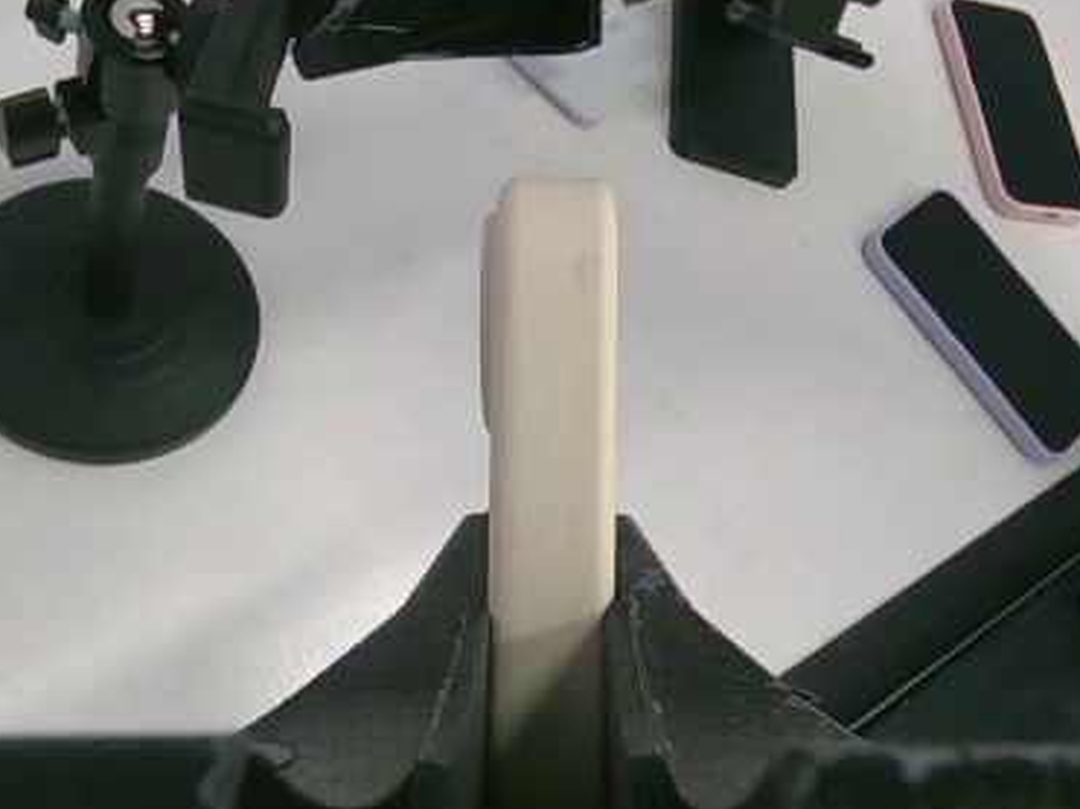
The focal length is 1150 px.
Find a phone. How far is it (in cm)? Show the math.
Location: (560, 315)
Opposite edges: (490, 535), (615, 535)
Size in the image = 615 − 490 = 125 px
Actual size ≈ 1.2 cm
Distance = focal length × actual size / size in the image = 1150 × 1.2 / 125 = 11.0 cm
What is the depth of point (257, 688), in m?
0.40
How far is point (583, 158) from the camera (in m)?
0.54
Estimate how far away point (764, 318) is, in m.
0.55
